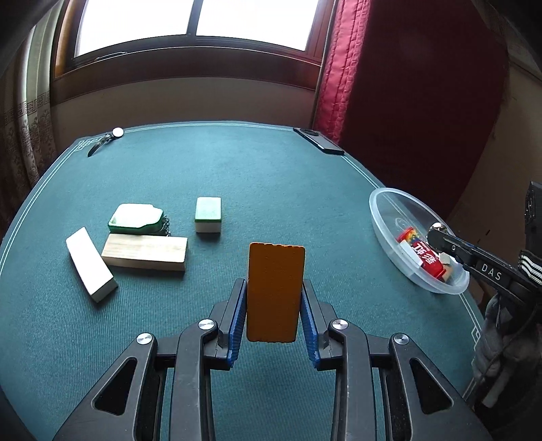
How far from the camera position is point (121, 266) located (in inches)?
6.48

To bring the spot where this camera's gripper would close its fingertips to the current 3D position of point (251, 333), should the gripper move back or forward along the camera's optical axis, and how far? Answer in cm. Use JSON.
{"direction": "back", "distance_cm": 1.8}

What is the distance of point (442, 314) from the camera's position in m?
0.20

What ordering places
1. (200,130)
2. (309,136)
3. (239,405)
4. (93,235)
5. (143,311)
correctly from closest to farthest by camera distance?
1. (239,405)
2. (143,311)
3. (93,235)
4. (200,130)
5. (309,136)

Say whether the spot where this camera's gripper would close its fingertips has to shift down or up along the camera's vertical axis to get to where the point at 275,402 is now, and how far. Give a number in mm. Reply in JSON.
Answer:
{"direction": "down", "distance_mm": 94}

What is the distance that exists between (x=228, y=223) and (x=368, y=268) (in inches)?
6.96

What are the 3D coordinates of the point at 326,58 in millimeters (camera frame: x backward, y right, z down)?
(-518, 186, -584)

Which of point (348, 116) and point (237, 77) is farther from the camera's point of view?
point (237, 77)

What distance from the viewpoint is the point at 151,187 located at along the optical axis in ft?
0.85

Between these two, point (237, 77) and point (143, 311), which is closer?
point (143, 311)

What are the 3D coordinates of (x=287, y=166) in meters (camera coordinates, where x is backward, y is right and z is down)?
(-0.376, 0.028, -0.119)

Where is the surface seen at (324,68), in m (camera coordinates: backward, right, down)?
(-0.543, 0.179, -0.556)

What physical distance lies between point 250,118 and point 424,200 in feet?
3.60

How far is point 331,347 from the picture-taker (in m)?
0.07

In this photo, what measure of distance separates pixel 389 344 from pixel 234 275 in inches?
5.97

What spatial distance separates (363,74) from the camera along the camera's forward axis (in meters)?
0.43

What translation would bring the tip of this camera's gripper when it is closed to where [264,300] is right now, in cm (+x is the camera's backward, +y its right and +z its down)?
(1.9, -0.4, 0.4)

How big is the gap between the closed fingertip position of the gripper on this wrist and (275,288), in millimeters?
19

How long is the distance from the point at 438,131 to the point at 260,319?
1.11m

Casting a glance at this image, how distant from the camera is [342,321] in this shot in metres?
0.08

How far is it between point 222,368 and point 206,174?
0.939 ft

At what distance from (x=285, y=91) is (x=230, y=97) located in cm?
20.2

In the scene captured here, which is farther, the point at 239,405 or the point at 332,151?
the point at 332,151

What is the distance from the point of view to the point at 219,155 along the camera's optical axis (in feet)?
1.16

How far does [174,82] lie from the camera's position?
0.50m

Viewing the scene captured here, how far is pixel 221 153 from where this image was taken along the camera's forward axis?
36.1 cm

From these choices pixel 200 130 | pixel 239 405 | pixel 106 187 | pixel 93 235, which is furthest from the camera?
pixel 200 130
